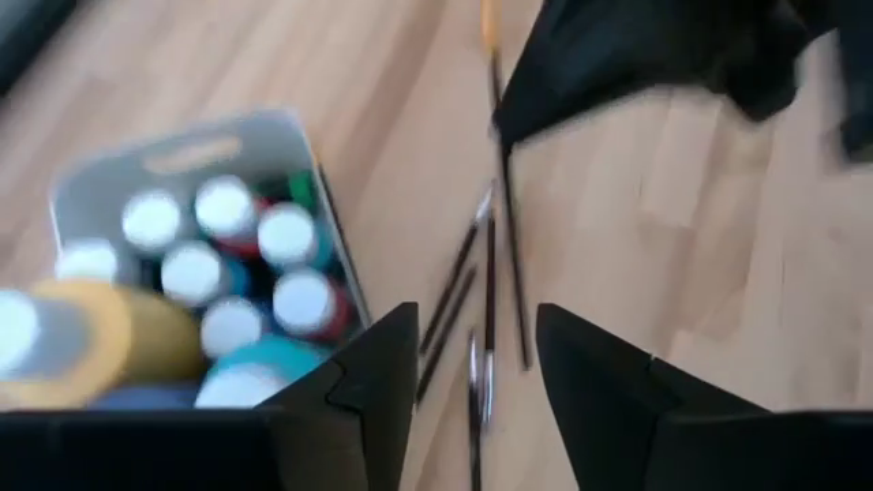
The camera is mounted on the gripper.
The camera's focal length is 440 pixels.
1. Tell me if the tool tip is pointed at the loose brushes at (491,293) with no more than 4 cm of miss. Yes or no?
no
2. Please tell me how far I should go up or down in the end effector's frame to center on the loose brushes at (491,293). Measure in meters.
down by 0.083
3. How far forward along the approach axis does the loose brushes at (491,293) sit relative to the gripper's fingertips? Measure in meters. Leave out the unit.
0.192
